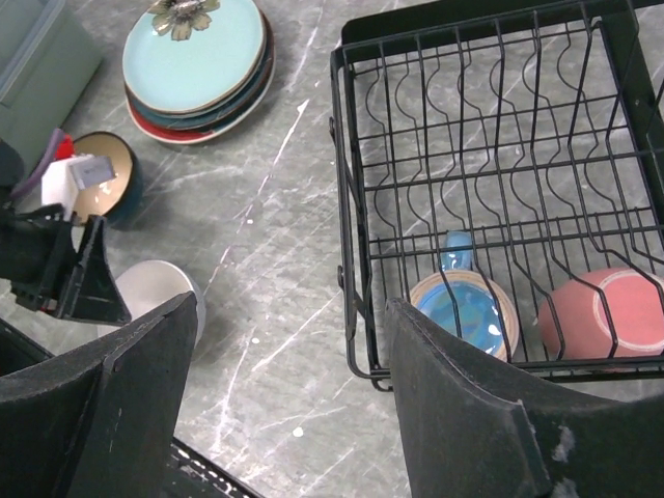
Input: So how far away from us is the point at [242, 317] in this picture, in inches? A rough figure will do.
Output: Roughly 20 inches from the viewpoint.
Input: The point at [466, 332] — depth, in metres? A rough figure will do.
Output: Its depth is about 0.33 metres.
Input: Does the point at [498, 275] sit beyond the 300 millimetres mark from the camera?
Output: yes
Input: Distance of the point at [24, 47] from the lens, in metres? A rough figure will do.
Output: Close to 0.54 metres.
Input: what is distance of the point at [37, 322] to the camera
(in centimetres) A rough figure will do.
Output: About 56 centimetres from the camera.
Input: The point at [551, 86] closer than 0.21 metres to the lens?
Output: no
